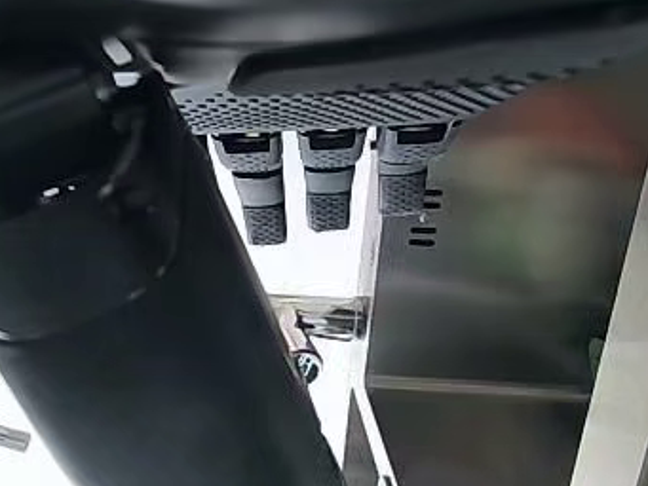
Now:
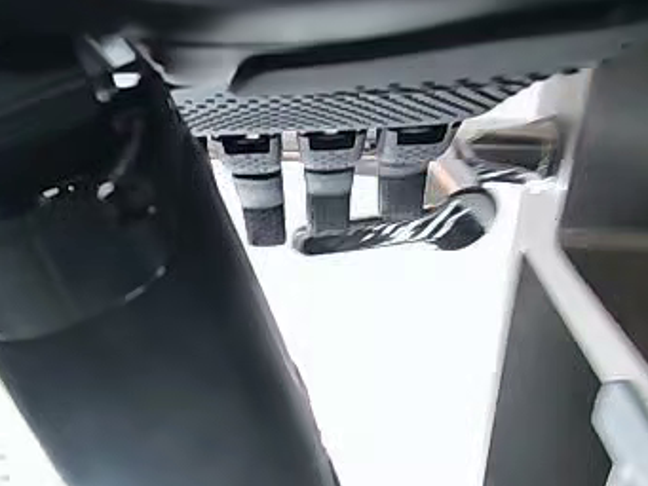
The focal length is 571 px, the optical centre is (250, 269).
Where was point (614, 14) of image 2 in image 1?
on the gripper
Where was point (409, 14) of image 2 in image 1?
on the gripper
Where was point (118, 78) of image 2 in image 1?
on the gripper
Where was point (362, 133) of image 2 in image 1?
on the gripper
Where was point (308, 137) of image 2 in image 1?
on the gripper
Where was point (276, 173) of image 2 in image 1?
on the gripper
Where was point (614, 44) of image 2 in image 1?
on the gripper
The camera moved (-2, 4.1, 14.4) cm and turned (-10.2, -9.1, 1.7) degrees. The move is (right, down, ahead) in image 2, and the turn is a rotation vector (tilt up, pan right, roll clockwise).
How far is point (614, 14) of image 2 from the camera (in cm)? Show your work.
Match in image 1: it moves with the camera, so can't triangulate
Depth ≈ 5.1 cm
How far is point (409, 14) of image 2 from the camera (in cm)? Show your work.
Match in image 1: it moves with the camera, so can't triangulate
Depth ≈ 5.0 cm
